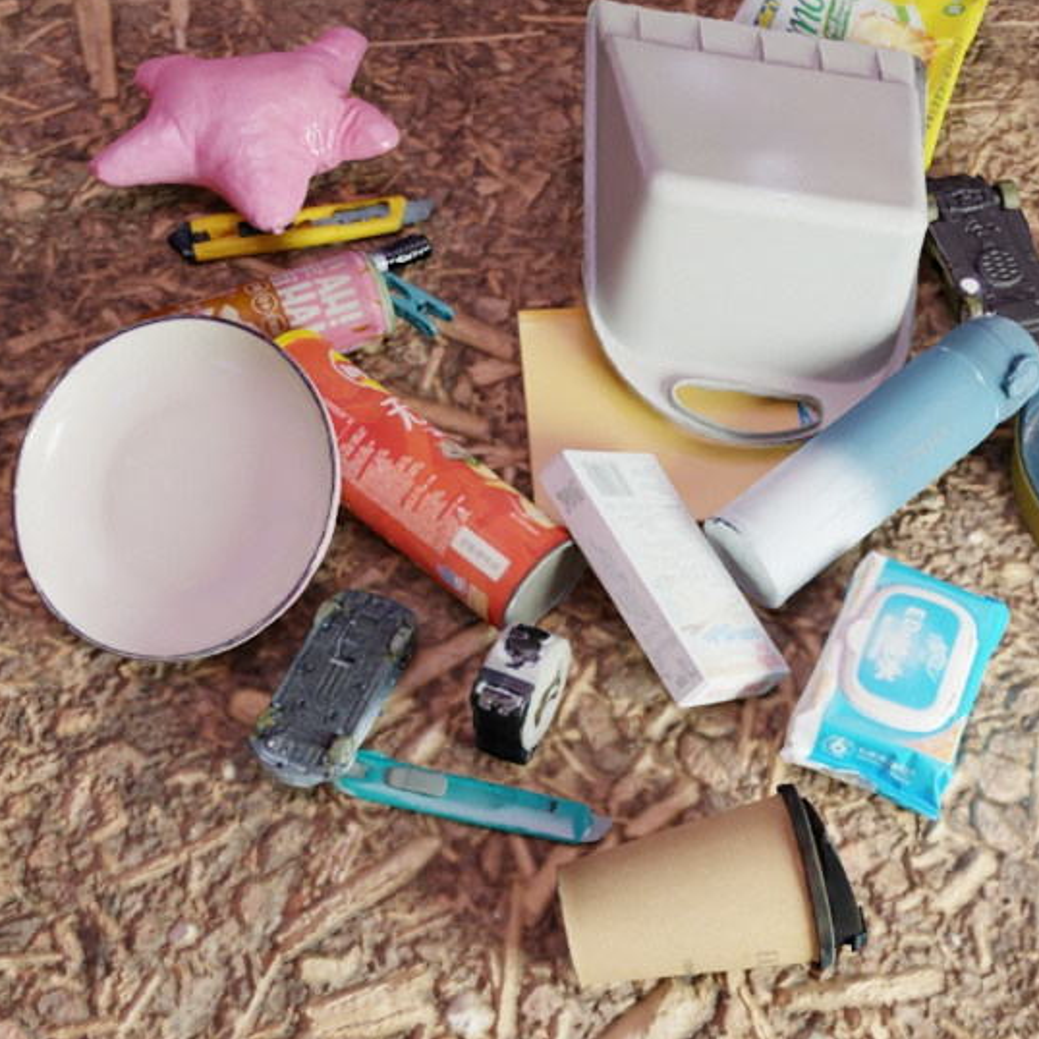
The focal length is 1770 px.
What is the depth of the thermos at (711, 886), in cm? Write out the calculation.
Opposite edges: (571, 960), (843, 864)
Actual size across the view ≈ 14.3 cm
Size in pixels = √((843 − 571)² + (960 − 864)²) = 288 px
Depth = focal length × actual size ÷ size in pixels = 1770 × 14.3 ÷ 288 = 87.9 cm
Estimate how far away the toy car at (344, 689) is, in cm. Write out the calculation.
Opposite edges: (384, 596), (283, 781)
Actual size across the view ≈ 11.3 cm
Size in pixels = √((384 − 283)² + (781 − 596)²) = 211 px
Depth = focal length × actual size ÷ size in pixels = 1770 × 11.3 ÷ 211 = 94.8 cm
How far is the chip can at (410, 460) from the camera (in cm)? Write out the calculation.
Opposite edges: (275, 341), (574, 584)
Actual size across the view ≈ 21.7 cm
Size in pixels = √((574 − 275)² + (584 − 341)²) = 385 px
Depth = focal length × actual size ÷ size in pixels = 1770 × 21.7 ÷ 385 = 99.8 cm
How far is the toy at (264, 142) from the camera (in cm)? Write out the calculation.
Opposite edges: (90, 169), (391, 118)
Actual size across the view ≈ 19.4 cm
Size in pixels = √((391 − 90)² + (169 − 118)²) = 305 px
Depth = focal length × actual size ÷ size in pixels = 1770 × 19.4 ÷ 305 = 112.6 cm
